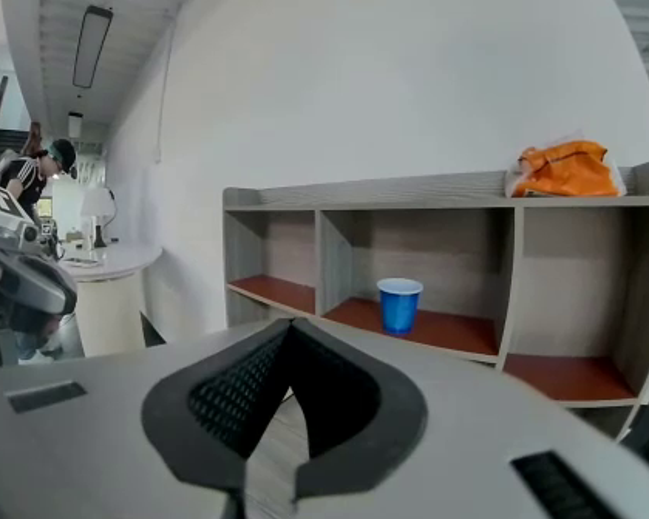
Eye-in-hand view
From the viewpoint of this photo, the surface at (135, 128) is 150.7 centimetres away.
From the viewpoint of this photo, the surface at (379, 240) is 50.2 centimetres away.
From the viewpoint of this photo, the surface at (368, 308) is 49.3 centimetres away.
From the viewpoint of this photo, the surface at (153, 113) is 119.7 centimetres away.
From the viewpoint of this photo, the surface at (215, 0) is 68.7 centimetres away.
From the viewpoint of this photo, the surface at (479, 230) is 39.1 centimetres away.
